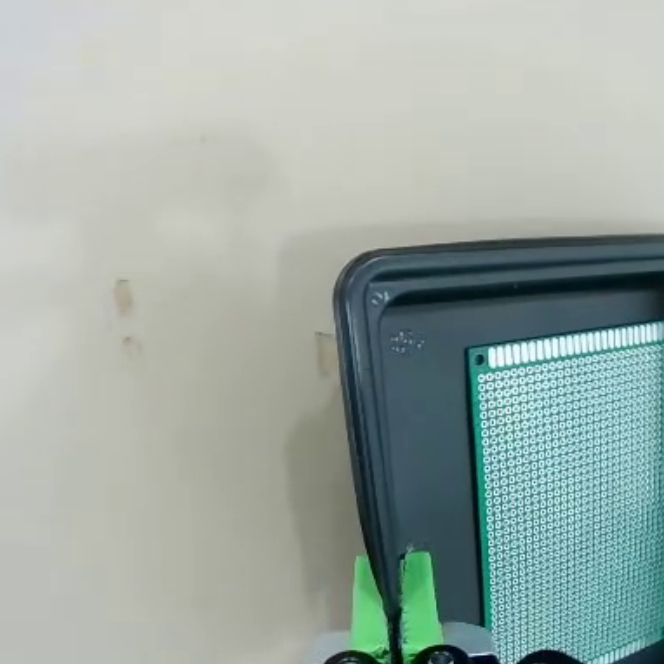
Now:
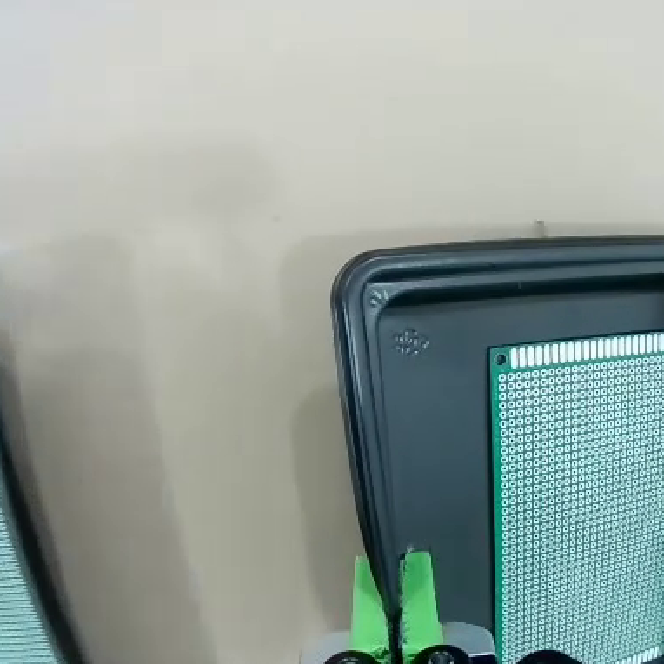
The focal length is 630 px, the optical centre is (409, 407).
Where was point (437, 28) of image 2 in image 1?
[24, 91]
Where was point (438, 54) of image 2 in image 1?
[23, 117]
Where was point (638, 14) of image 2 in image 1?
[253, 27]
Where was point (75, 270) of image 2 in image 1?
out of view
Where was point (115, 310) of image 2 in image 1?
out of view
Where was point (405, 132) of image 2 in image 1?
out of view
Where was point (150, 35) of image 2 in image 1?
out of view
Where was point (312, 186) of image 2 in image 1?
out of view
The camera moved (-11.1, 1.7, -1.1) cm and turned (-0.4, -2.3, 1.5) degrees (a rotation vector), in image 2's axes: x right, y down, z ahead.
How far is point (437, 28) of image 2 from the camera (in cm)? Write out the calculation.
Same point in image 1: (24, 91)
Lens distortion: too large to triangulate
Estimated depth ≈ 15.0 cm
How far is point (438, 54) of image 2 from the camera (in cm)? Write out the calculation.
Same point in image 1: (23, 117)
Lens distortion: too large to triangulate
Estimated depth ≈ 15.1 cm
